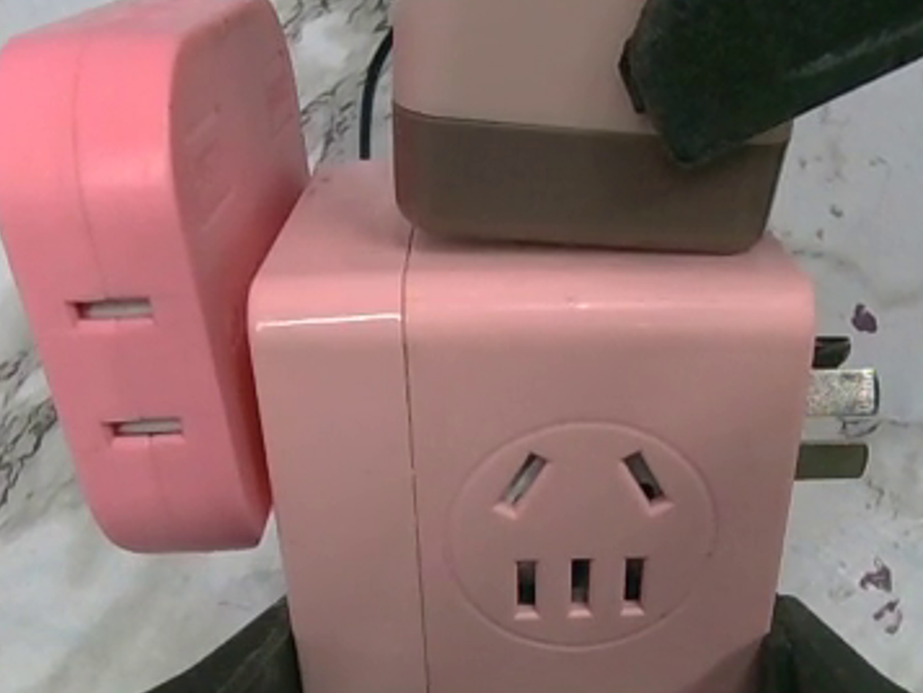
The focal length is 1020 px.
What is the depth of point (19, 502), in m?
0.268
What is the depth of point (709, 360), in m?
0.107
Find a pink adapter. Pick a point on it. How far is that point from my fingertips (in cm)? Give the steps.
Where the fingertips would meet: pixel (549, 619), depth ≈ 14.9 cm
Pink adapter: pixel (531, 451), depth ≈ 11.0 cm
Forward = object depth − fingertip depth = 11.0 − 14.9 = -3.9 cm
Right of the fingertips ≈ 0.0 cm
Down from the fingertips ≈ -2.3 cm
Total distance = √(forward² + right² + down²) = √((-3.9)² + 0.0² + (-2.3)²) = 4.5 cm
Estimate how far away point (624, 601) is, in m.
0.123
